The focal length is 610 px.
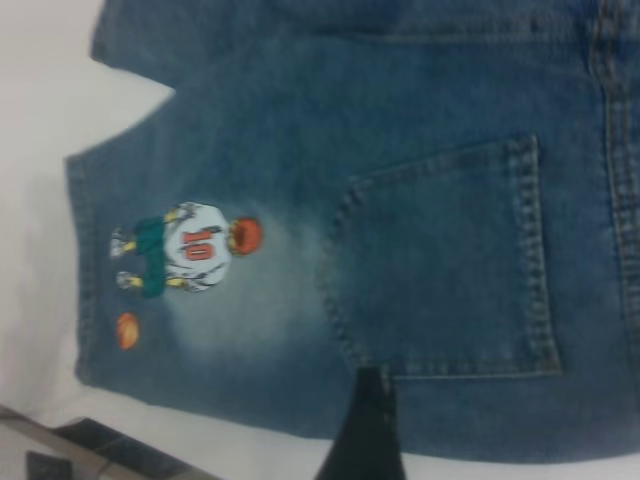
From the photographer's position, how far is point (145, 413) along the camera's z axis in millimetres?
467

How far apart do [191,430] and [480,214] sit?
0.854 ft

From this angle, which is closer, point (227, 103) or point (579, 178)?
point (579, 178)

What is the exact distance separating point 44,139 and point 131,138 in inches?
4.92

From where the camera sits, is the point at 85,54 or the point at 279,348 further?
the point at 85,54

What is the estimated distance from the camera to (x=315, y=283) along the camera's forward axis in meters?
0.37

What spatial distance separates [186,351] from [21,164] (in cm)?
27.6

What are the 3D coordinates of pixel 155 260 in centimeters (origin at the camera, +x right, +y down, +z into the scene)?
(-11.9, 1.1, 45.9)

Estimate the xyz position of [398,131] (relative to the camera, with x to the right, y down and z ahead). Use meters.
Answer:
(0.048, -0.065, 0.343)

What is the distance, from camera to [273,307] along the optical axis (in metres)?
0.39

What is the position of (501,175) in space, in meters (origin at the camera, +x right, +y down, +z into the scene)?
(0.094, -0.036, 0.308)

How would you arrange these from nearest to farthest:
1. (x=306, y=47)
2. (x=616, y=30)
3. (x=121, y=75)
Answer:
1. (x=616, y=30)
2. (x=306, y=47)
3. (x=121, y=75)

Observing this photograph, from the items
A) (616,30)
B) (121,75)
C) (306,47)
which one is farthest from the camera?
(121,75)

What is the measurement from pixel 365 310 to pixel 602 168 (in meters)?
0.14

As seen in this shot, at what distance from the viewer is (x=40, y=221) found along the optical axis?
1.826 ft

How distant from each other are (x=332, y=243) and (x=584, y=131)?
0.488 ft

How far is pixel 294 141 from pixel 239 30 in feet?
0.32

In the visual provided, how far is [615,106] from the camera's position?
280 mm

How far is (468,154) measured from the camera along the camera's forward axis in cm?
31.8

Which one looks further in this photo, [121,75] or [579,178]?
[121,75]

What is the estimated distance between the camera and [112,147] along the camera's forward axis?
1.635ft

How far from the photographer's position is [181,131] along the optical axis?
0.45 metres

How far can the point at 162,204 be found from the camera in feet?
1.50
